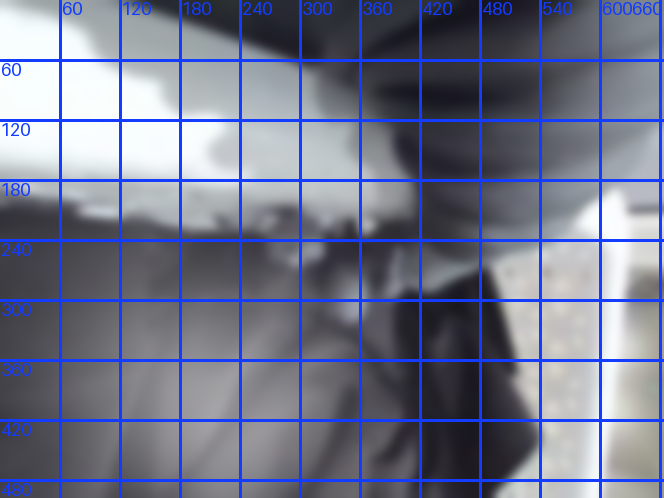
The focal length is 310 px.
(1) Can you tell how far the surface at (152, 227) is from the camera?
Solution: 0.09 meters
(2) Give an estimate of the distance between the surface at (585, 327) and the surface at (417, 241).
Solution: 0.11 meters
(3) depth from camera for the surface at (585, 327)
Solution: 0.13 meters
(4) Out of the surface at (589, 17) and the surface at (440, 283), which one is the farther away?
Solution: The surface at (440, 283)
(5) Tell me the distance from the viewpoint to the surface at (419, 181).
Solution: 0.06 meters
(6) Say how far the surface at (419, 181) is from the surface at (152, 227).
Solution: 0.07 meters
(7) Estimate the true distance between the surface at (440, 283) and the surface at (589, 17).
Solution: 0.06 meters
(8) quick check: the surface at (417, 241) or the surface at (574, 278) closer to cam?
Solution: The surface at (417, 241)
